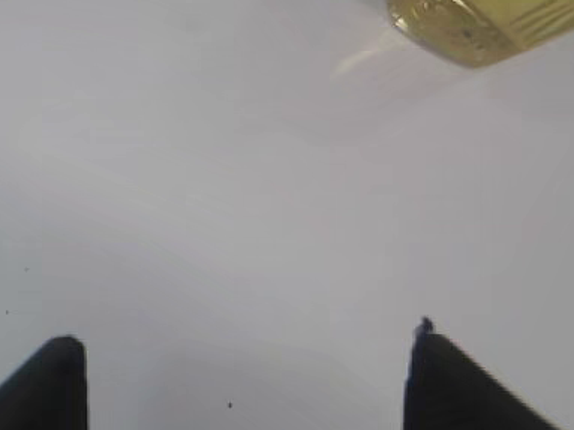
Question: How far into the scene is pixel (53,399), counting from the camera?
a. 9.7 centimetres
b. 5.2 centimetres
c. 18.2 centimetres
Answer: a.

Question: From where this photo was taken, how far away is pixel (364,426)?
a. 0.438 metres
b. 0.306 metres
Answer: b.

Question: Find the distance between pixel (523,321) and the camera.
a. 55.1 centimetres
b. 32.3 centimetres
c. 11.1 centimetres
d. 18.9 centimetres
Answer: b.

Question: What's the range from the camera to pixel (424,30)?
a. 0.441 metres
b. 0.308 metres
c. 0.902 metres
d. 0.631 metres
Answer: b.

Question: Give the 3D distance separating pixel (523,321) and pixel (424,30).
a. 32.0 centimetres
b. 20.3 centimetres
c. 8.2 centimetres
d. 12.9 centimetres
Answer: d.

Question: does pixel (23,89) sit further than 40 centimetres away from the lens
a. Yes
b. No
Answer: b.

